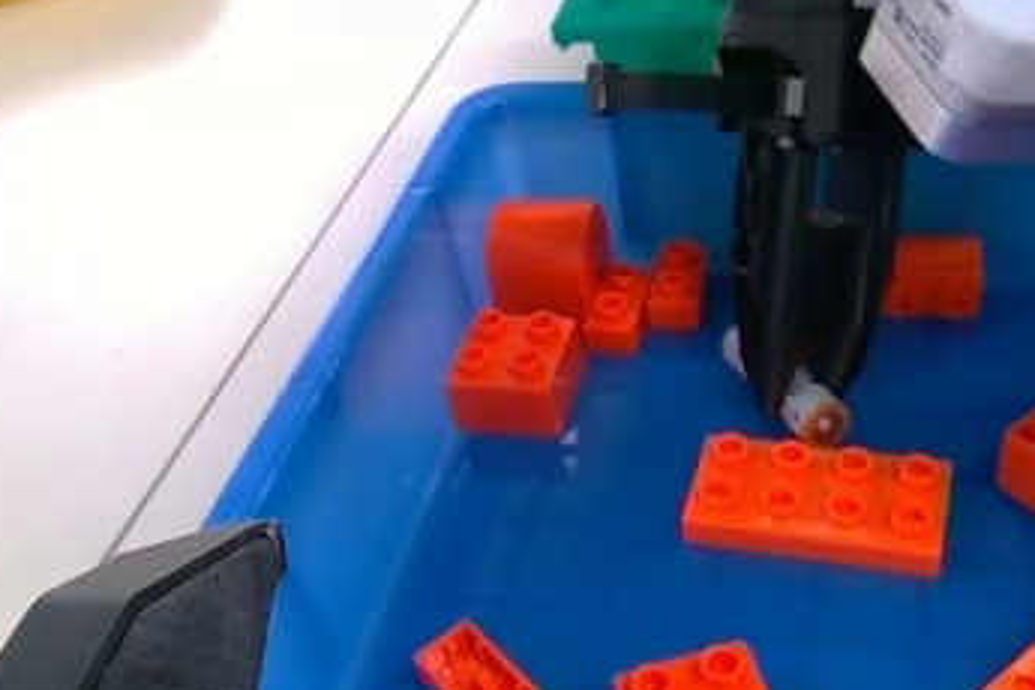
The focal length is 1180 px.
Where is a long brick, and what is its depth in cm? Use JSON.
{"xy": [817, 499], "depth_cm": 28.3}
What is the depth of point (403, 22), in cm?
56.2
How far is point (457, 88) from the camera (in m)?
0.503
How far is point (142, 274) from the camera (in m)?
0.432
